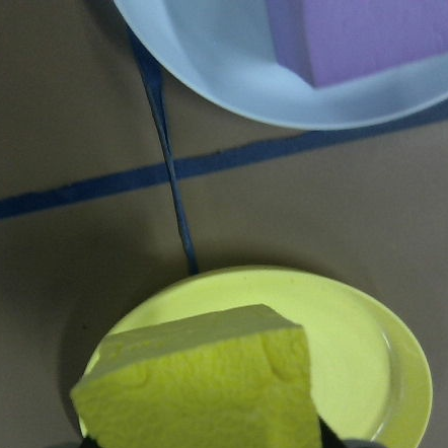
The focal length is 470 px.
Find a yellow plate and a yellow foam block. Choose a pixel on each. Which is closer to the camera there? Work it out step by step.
Yellow plate: at (371, 375), depth ≈ 27.1 cm
Yellow foam block: at (193, 400), depth ≈ 12.5 cm
Compare the depths: 12.5 < 27.1
Closer: yellow foam block
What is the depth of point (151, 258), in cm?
24.6
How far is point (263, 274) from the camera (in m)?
0.24
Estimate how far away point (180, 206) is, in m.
0.23
